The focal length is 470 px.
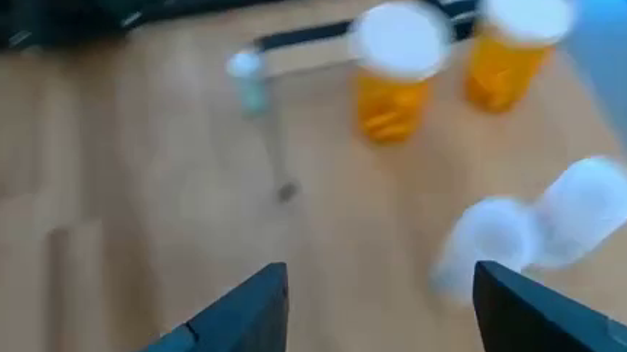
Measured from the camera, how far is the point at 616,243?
233 millimetres

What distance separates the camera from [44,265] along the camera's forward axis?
392 millimetres

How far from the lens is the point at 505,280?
0.090m

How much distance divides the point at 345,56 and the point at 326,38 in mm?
37

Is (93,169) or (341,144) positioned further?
(93,169)

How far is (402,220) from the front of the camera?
24.6 cm

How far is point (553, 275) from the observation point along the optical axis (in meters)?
0.225

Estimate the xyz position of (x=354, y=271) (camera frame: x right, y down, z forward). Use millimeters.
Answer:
(21, 48, 234)

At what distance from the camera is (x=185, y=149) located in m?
0.443

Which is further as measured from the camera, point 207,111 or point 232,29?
point 232,29

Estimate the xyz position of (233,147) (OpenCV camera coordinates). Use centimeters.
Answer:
(-7.3, -2.6, 44.3)

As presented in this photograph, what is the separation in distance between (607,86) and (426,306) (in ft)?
5.527

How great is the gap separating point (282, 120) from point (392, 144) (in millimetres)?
65

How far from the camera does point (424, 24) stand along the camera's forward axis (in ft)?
0.741

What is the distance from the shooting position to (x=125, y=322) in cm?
36.8

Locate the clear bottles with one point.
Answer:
[492, 240]

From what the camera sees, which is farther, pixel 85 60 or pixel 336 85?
pixel 85 60

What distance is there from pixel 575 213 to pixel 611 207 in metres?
0.014
